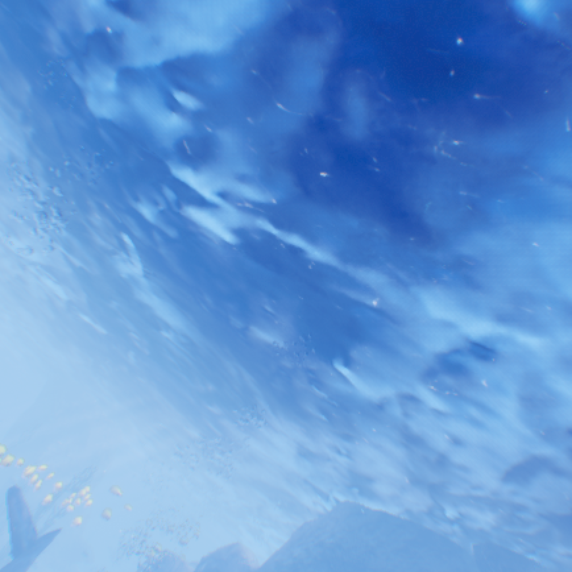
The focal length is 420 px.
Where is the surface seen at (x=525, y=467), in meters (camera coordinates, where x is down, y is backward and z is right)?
(5.17, -11.88, 6.90)

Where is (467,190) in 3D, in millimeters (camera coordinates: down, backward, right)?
(-1764, -7439, 3342)

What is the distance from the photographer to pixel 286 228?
36.4 feet

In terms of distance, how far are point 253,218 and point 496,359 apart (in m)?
7.14

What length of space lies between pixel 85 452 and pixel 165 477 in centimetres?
1537

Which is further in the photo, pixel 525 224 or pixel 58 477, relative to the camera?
pixel 58 477

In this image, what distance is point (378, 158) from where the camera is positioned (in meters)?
8.09

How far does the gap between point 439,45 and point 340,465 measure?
60.3ft

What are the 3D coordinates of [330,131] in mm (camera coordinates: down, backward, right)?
(-3143, -8335, 917)

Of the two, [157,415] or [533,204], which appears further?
[157,415]

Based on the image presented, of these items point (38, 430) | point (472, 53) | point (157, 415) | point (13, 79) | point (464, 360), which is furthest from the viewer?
point (38, 430)

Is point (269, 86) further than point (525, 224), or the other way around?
point (269, 86)

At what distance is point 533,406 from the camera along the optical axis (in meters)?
10.1

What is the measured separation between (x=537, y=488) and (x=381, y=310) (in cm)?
731

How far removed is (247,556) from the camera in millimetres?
23245

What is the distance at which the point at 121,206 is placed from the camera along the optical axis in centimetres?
1560

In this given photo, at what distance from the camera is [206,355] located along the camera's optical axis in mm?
20571

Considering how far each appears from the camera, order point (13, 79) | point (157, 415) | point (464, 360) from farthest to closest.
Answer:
point (157, 415), point (13, 79), point (464, 360)

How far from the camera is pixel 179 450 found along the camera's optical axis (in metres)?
40.4

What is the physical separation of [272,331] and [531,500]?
9772mm

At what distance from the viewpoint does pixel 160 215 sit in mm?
14455

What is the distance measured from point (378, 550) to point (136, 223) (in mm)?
17536

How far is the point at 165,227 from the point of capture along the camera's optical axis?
48.5ft
